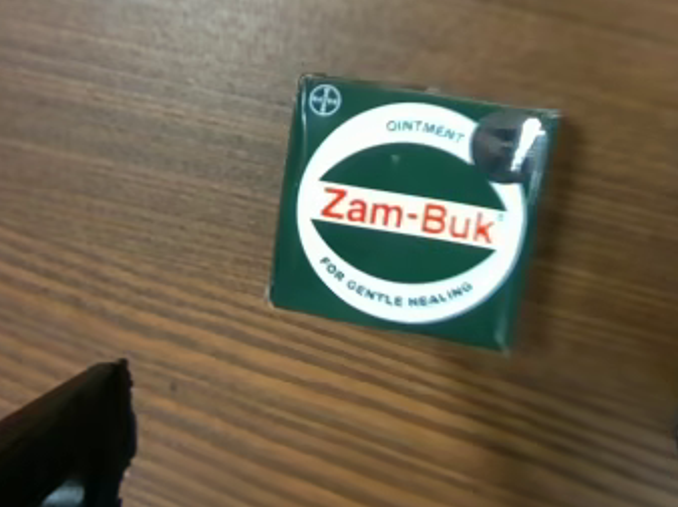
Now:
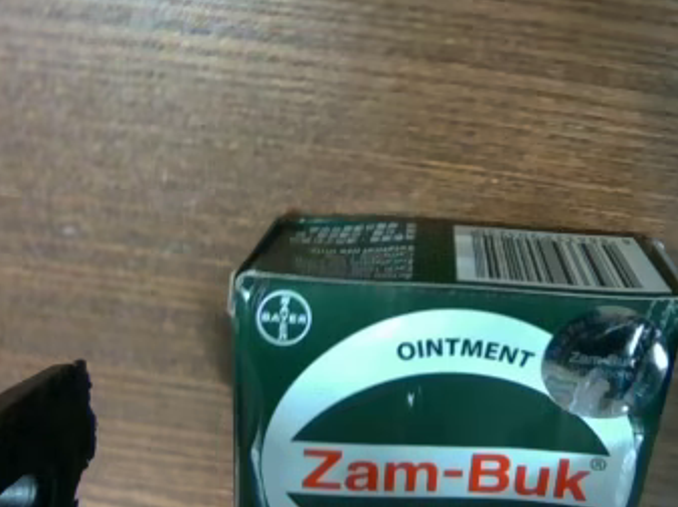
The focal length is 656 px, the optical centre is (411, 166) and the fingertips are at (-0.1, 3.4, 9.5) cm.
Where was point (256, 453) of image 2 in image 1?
[295, 182]
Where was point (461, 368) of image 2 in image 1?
[422, 140]
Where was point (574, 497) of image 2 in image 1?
[484, 241]
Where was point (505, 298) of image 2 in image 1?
[452, 99]
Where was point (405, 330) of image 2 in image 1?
[392, 113]
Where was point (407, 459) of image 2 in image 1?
[385, 201]
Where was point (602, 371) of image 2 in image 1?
[504, 151]
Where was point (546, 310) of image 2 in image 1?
[474, 108]
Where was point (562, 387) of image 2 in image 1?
[480, 159]
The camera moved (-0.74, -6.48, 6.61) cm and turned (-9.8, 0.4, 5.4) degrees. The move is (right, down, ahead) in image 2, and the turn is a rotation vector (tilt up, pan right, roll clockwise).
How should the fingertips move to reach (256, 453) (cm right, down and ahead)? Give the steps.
In image 1: (295, 182)
Lens distortion: small
Without the rotation = (295, 182) rotated by (9.8, -0.4, -5.4) degrees = (286, 80)
Parallax in y = 80 - 453 = -373 px
Pixels from centre = 80 - 166 = -86 px
Depth = (focal length × move down - pixels from centre × move ahead) / parallax = (656 × (-6.48) - (-86) × 6.61) / (-373) = (-4250.88 - (-568.46)) / (-373) = -3682.42 / (-373) = 9.9 cm
Right of the camera = (x - centre x) × depth / focal length = (256 - 411) × 9.9 / 656 = -2.3 cm
Down from the camera = (y - centre y) × depth / focal length = (453 - 166) × 9.9 / 656 = 4.3 cm
Offset = (right, down, depth) - fingertips = (-2.3, 4.3, 9.9) - (-0.1, 3.4, 9.5) = (-2.2, 0.9, 0.4) cm
Between the fingers? maybe
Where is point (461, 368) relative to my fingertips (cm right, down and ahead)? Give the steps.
In image 1: (422, 140)
Lens distortion: small
Without the rotation = (422, 140) rotated by (9.8, -0.4, -5.4) degrees = (410, 25)
Parallax in y = 25 - 368 = -343 px
Pixels from centre = 25 - 166 = -141 px
Depth = (focal length × move down - pixels from centre × move ahead) / parallax = (656 × (-6.48) - (-141) × 6.61) / (-343) = (-4250.88 - (-932.01)) / (-343) = -3318.87 / (-343) = 9.7 cm
Right of the camera = (x - centre x) × depth / focal length = (461 - 411) × 9.7 / 656 = 0.7 cm
Down from the camera = (y - centre y) × depth / focal length = (368 - 166) × 9.7 / 656 = 3.0 cm
Offset = (right, down, depth) - fingertips = (0.7, 3.0, 9.7) - (-0.1, 3.4, 9.5) = (0.8, -0.4, 0.2) cm
Between the fingers? yes
